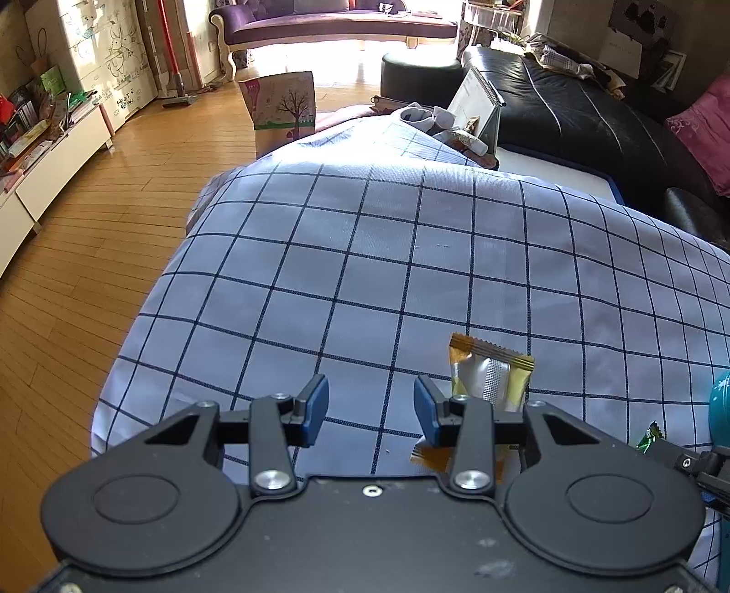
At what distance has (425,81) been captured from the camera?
1.282 m

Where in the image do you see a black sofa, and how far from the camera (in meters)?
(570, 105), 0.966 meters

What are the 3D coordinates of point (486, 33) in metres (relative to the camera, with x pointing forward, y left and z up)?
(1.544, -0.682, 1.634)

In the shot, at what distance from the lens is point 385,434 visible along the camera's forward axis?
16.9cm

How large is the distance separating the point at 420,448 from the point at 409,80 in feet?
5.099

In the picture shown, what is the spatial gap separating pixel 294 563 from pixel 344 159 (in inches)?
11.02

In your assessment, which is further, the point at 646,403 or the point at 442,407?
the point at 646,403

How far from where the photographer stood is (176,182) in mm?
1222

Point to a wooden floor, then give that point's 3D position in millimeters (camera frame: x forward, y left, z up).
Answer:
(91, 219), at (1116, 1283, 361)

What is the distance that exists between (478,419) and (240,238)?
204 millimetres

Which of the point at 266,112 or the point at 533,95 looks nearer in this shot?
the point at 266,112

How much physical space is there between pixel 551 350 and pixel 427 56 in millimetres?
1713

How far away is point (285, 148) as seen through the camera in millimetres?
313

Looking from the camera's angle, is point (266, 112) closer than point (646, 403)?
No

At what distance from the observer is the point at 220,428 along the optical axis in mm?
86

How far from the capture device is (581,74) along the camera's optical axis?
3.648 feet

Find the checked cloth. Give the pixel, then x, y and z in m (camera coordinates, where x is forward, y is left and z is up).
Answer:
[365,255], at (0.222, 0.006, 0.028)

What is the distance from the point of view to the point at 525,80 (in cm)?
111.8

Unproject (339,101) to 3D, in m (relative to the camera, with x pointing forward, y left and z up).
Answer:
(1.683, 0.199, 1.109)

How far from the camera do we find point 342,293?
0.209 m
